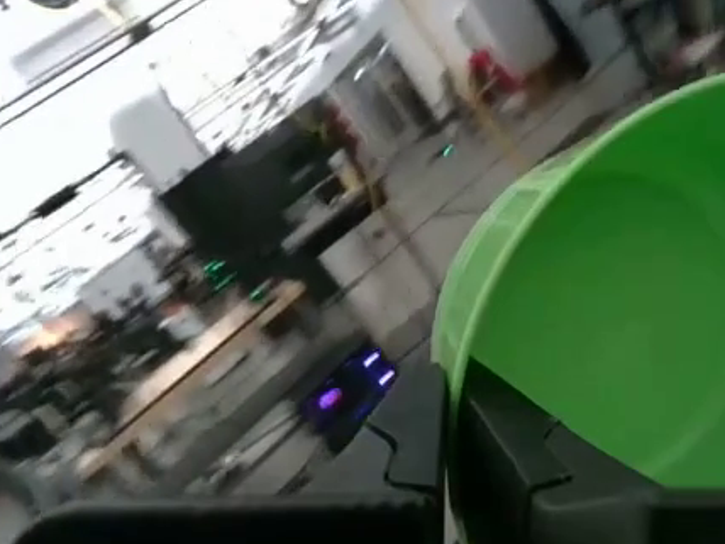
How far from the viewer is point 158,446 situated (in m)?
2.641

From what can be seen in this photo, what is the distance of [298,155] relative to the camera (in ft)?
9.018

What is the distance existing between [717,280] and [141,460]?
2871 mm

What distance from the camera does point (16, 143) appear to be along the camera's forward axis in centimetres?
306.9

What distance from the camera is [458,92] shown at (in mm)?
4031

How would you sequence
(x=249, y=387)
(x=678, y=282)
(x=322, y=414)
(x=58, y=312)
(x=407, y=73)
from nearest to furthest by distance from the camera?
1. (x=678, y=282)
2. (x=322, y=414)
3. (x=249, y=387)
4. (x=58, y=312)
5. (x=407, y=73)

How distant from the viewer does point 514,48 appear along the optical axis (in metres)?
4.111

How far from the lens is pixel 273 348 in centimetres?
272.6

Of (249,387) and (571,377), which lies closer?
(571,377)

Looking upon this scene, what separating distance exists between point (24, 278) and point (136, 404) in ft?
3.695

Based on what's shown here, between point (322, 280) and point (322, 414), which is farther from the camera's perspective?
point (322, 280)

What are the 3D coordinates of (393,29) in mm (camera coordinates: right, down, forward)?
(226, -1720, 3895)

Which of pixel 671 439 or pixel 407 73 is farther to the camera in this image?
pixel 407 73

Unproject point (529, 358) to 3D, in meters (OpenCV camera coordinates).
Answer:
(0.043, 0.022, 0.140)

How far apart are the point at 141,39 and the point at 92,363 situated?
6.232 feet

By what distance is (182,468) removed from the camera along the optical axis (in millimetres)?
2512

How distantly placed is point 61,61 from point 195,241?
4.415 feet

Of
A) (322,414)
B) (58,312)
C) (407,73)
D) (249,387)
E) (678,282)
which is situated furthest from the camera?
(407,73)

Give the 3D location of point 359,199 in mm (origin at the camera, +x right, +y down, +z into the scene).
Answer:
(-9, -367, 2782)

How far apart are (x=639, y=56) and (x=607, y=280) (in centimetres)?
494.8

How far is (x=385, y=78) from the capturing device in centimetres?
388.4

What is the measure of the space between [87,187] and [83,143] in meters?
0.261

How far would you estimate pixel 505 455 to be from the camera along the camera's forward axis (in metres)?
0.065
